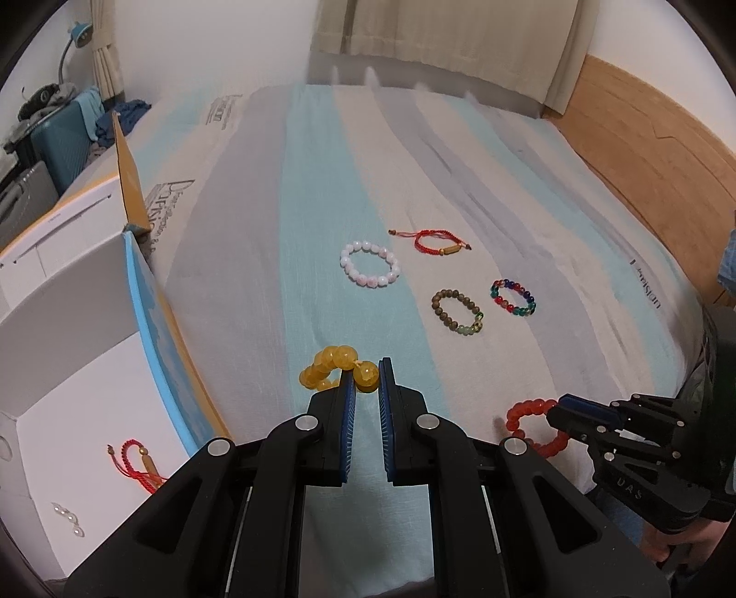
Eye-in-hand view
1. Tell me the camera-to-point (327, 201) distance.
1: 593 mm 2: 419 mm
2
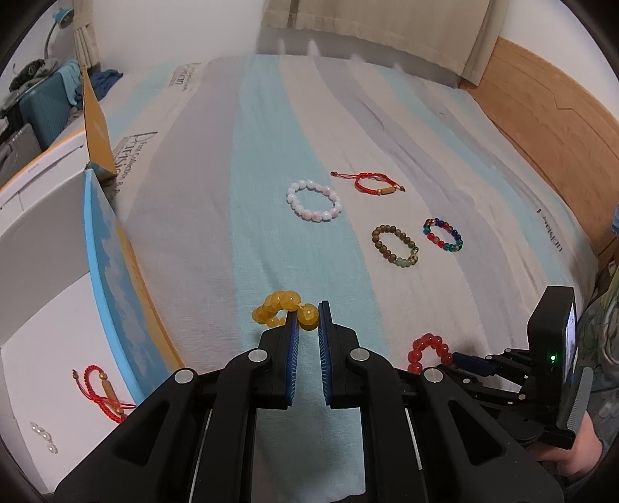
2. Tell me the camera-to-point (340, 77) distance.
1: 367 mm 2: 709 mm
2
